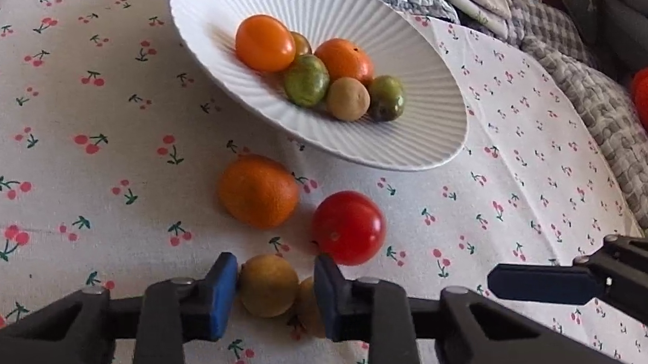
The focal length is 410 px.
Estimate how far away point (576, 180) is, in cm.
34.3
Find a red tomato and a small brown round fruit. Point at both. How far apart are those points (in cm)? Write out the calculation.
Red tomato: at (346, 222), depth ~ 18.9 cm
Small brown round fruit: at (268, 279), depth ~ 16.1 cm
Difference in the image plane ~ 4.1 cm
Depth difference = 18.9 - 16.1 = 2.8 cm
Straight-line distance = sqrt(difference in the image plane**2 + depth difference**2) = sqrt(4.1**2 + 2.8**2) = 5.0 cm
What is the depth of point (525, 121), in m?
0.375
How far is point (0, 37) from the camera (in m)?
0.215
